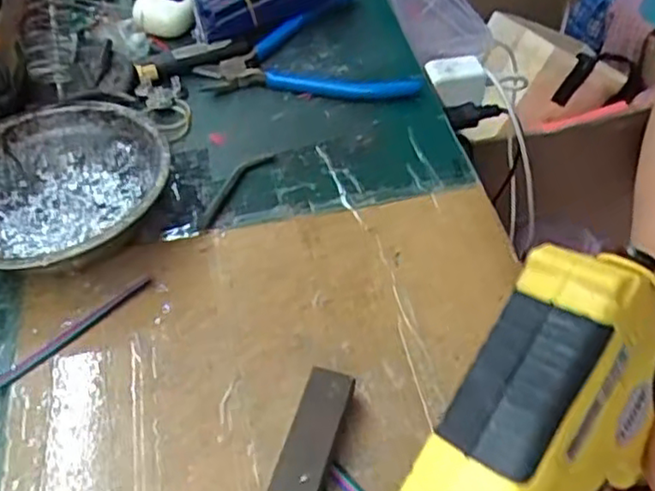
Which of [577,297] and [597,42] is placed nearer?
[577,297]

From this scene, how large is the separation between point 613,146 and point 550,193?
0.108 metres

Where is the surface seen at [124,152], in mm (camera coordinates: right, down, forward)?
(-121, -55, 402)

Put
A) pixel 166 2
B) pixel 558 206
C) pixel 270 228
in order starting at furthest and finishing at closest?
1. pixel 558 206
2. pixel 166 2
3. pixel 270 228

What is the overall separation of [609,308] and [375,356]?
173 mm

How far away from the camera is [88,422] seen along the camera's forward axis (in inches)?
11.98

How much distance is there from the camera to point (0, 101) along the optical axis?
1.340 feet

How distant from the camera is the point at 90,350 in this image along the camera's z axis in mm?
329

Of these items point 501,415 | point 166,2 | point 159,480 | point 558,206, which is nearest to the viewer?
point 501,415

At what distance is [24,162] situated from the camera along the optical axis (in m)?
0.402

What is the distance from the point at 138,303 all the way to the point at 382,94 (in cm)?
21.5

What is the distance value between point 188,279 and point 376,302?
0.330ft

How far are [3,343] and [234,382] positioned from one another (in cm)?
12.2

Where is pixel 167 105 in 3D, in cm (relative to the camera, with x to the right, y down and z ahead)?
(-10.7, -9.4, 45.2)

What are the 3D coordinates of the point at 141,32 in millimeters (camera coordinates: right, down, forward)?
(-135, -155, 491)

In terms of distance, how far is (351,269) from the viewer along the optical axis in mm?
359

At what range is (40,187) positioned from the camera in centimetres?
40.3

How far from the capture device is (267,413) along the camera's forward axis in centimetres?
30.5

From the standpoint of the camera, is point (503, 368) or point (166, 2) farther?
point (166, 2)

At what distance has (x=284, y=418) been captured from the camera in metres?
0.303

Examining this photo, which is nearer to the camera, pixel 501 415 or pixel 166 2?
pixel 501 415

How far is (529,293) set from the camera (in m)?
0.172

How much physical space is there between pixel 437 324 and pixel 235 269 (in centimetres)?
11.0
